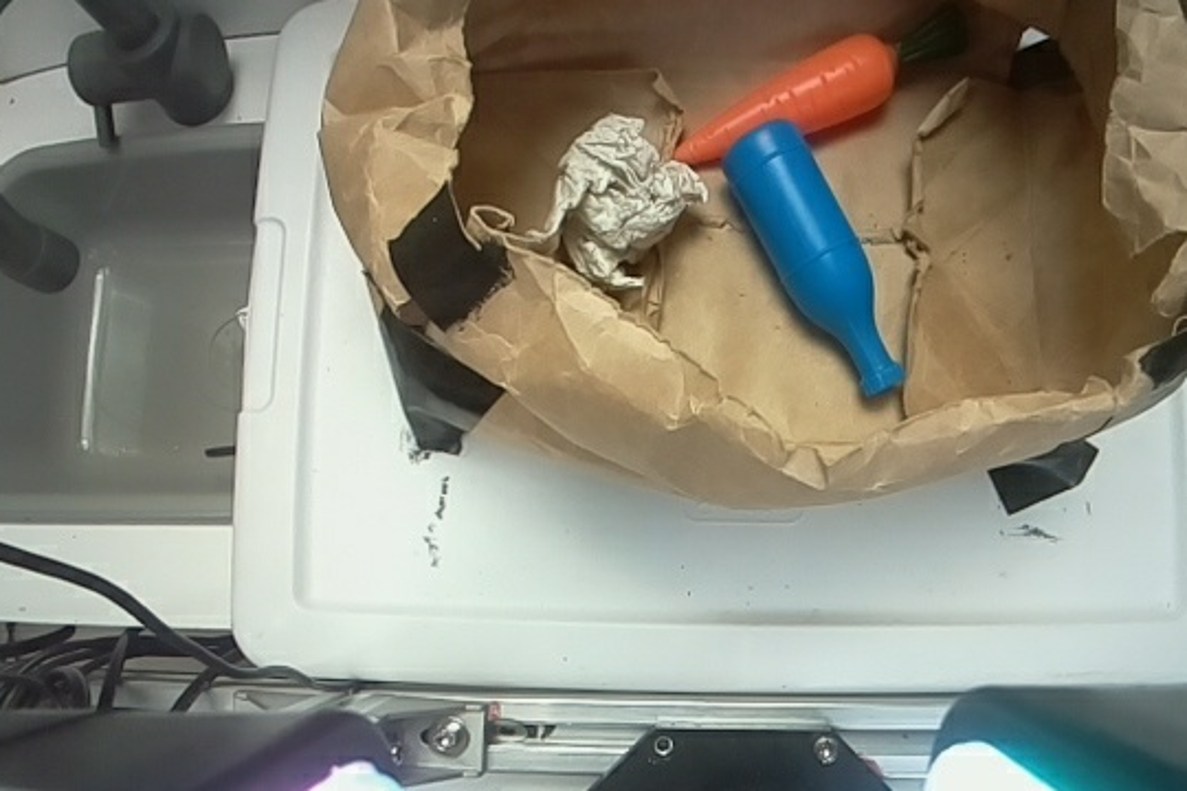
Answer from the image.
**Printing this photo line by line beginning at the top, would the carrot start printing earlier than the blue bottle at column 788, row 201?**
yes

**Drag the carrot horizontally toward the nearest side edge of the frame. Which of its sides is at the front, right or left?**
right

